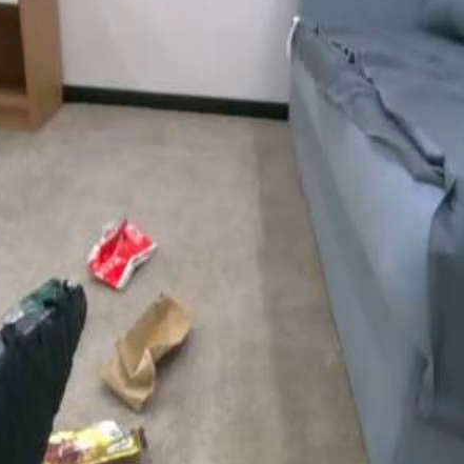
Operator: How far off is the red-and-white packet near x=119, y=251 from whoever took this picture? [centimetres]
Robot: Its depth is about 97.6 centimetres.
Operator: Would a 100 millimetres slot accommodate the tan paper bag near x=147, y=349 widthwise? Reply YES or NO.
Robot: YES.
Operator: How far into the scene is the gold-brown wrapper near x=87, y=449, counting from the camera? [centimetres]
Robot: Somewhere near 62.8 centimetres.
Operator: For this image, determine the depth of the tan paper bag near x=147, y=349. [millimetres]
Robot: Its depth is about 704 millimetres.
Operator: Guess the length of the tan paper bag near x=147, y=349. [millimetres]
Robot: Around 164 millimetres long.
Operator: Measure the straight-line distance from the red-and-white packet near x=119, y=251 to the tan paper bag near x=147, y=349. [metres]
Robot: Around 0.319 metres.
